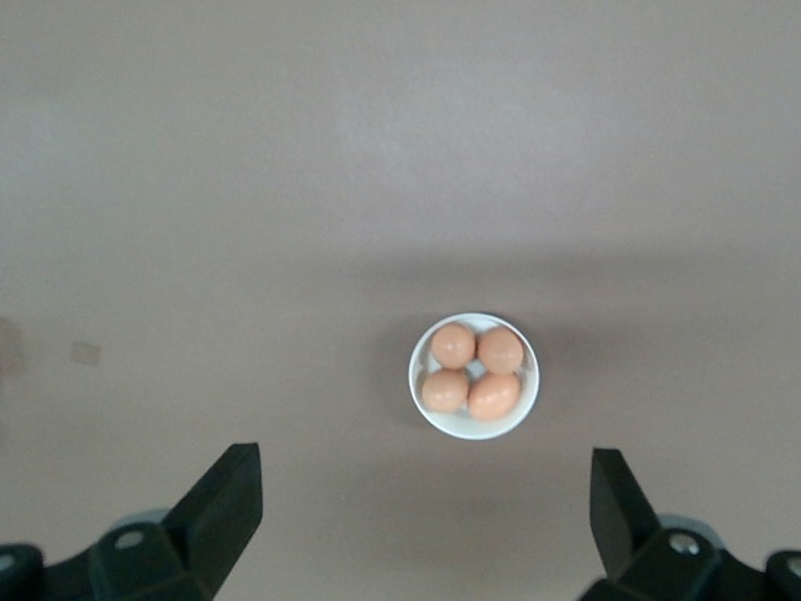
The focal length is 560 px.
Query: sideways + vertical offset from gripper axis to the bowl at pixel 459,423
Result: Move 1cm right and 14cm down.
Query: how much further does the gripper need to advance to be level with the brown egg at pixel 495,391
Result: The brown egg at pixel 495,391 is 34cm ahead.
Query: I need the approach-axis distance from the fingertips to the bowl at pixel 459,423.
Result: It's 35cm.
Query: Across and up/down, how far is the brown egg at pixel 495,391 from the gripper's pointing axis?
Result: Shift 4cm right and 11cm down.
